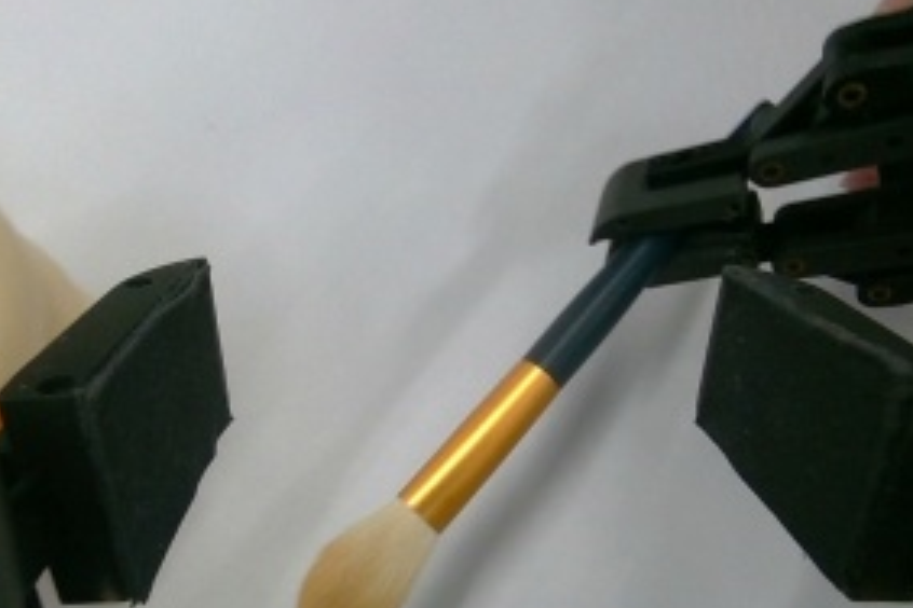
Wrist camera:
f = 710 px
Q1. Let me know the length of the gold ferrule. (Unit: cm) No need to be exact.
A1. 5 cm

